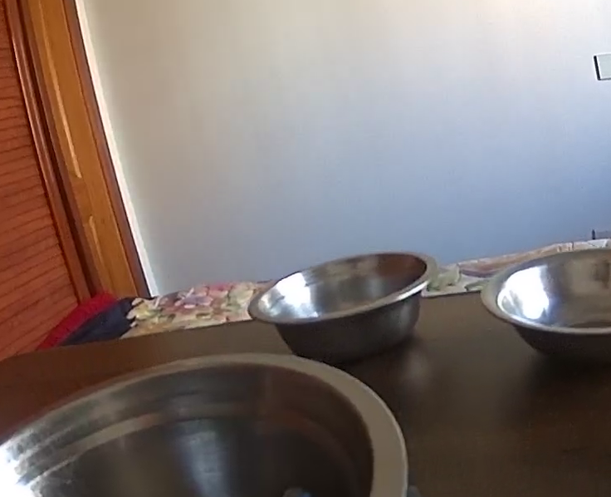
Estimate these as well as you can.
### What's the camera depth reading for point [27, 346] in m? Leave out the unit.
1.24

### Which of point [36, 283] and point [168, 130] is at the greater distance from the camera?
point [168, 130]

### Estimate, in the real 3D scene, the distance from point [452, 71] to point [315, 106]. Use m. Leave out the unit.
0.49

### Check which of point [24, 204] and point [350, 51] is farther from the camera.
point [350, 51]

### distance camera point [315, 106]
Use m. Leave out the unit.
2.14

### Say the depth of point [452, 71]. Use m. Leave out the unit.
1.96

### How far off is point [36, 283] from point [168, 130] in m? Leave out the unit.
1.17

